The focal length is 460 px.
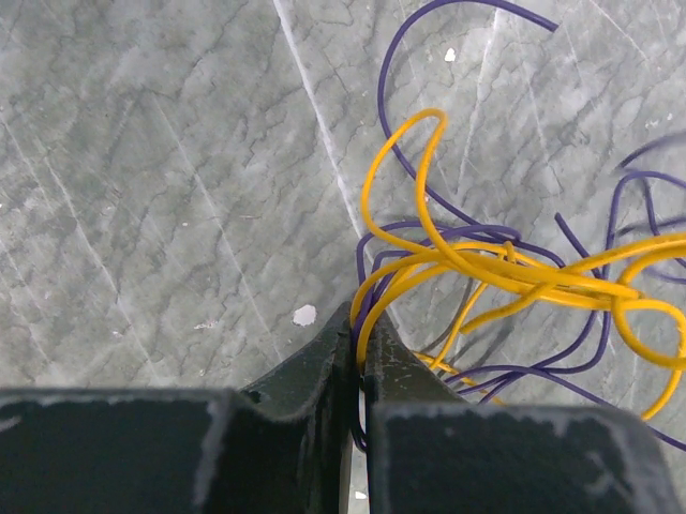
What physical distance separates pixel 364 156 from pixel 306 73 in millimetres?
31

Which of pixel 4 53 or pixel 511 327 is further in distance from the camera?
pixel 511 327

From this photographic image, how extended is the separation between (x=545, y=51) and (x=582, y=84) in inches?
0.75

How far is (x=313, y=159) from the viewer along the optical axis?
14.6 cm

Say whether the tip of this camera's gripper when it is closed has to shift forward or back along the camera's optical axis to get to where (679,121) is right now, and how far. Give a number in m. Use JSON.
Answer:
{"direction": "forward", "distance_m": 0.023}

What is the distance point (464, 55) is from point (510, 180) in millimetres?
45

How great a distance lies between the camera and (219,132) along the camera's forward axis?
0.458 feet

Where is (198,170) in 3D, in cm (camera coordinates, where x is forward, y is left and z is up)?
(13.9, 4.2, 2.5)

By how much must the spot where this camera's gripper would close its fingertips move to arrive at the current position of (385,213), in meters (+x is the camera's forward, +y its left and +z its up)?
(0.003, -0.007, 0.033)

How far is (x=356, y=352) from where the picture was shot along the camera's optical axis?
113 mm

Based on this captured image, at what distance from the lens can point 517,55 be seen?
6.12 inches

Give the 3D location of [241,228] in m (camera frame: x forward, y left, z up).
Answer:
(0.144, 0.030, 0.009)

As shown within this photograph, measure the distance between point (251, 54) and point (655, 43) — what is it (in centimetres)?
15.0

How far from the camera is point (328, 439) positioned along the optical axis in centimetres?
6.9

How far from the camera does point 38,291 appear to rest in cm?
13.5

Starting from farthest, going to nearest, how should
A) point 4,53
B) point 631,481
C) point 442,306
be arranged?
point 442,306
point 4,53
point 631,481

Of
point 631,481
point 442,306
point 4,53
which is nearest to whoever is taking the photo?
point 631,481

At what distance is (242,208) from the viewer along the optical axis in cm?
14.3

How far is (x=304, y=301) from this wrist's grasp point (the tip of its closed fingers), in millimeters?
19

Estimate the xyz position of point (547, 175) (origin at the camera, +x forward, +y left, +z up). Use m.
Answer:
(0.163, -0.075, 0.030)

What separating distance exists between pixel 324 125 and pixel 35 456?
125mm

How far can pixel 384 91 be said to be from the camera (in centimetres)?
14.8

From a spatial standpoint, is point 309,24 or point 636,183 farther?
point 636,183

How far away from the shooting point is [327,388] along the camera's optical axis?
0.270ft

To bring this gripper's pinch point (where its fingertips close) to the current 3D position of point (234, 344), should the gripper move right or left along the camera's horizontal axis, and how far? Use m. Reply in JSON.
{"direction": "left", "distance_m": 0.040}

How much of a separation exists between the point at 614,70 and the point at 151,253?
17.3cm

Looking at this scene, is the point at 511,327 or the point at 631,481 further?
the point at 511,327
